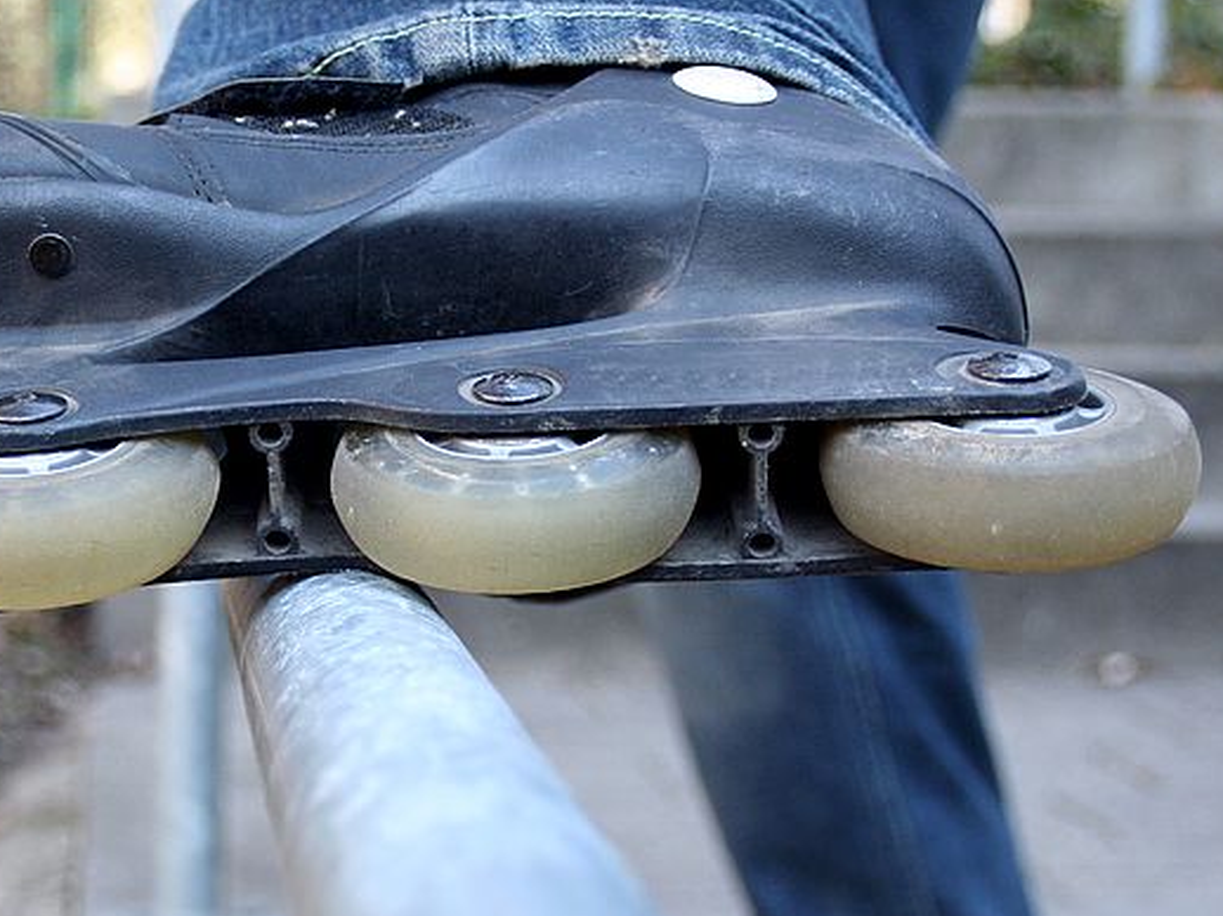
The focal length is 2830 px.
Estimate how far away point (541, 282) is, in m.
0.60
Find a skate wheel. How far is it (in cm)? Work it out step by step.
Position in the image: (1021, 480)
Opposite edges: (832, 494), (1200, 470)
Apparent span = sqrt((1200 - 832)^2 + (494 - 470)^2) = 369 px
Actual span: about 7.3 cm
Depth = focal length * actual span / apparent span = 2830 * 7.3 / 369 = 56.0 cm
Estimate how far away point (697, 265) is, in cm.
59.8
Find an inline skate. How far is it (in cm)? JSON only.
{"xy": [301, 364], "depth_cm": 58.8}
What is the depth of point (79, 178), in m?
0.60
